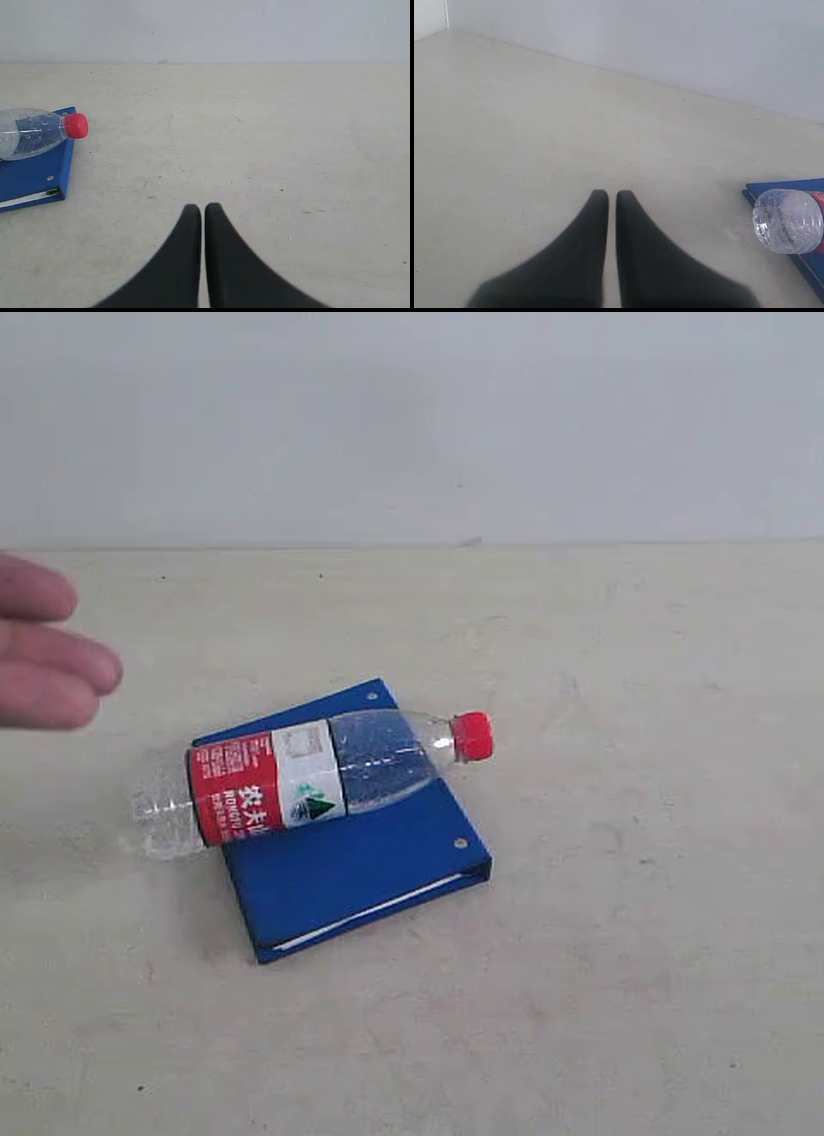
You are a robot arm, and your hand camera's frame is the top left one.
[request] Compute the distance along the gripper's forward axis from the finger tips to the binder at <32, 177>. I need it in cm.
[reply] approximately 24.5 centimeters
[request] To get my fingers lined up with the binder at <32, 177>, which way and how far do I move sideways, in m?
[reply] 0.203 meters to the left
